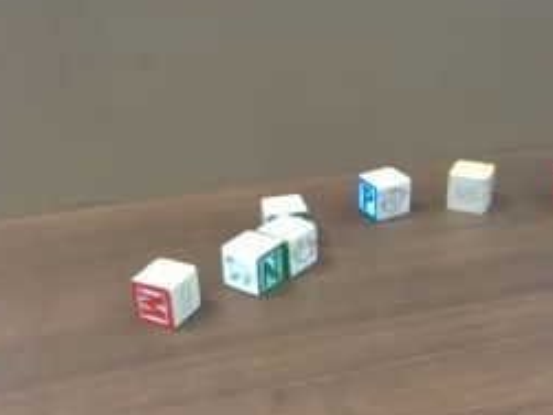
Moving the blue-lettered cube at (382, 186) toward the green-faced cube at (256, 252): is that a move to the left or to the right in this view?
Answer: Left.
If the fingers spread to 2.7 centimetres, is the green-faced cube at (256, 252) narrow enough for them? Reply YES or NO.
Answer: NO.
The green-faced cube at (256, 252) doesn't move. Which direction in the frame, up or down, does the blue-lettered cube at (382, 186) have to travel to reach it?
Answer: Down.
